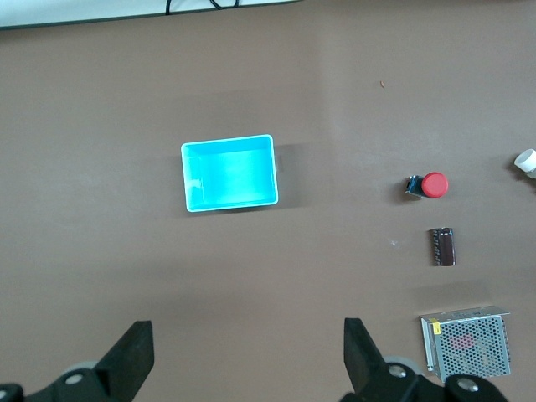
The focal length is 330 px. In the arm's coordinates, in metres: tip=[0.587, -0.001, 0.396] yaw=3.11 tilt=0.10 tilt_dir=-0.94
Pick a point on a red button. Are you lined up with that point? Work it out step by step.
Red button: at (434, 182)
Going straight down, the gripper lands at: (279, 237)
Error right in the image ~ 0.232 m
Error up in the image ~ 0.088 m
Image right, in the arm's axes = (cos(yaw), sin(yaw)) = (cos(3.11), sin(3.11)) = (-1.000, 0.032)
Image up, in the arm's axes = (-sin(yaw), cos(yaw)) = (-0.032, -1.000)
Move = error right * image right + error up * image up = 0.232 * (-1.000, 0.032) + 0.088 * (-0.032, -1.000) = (-0.235, -0.081) m
New position = tip + move = (0.587, -0.001) + (-0.235, -0.081) = (0.352, -0.082) m
Length of the move = sqrt((-0.235)**2 + (-0.081)**2) = 0.249 m
Lined up (within 0.02 m)? 0.249 >= 0.02, so no
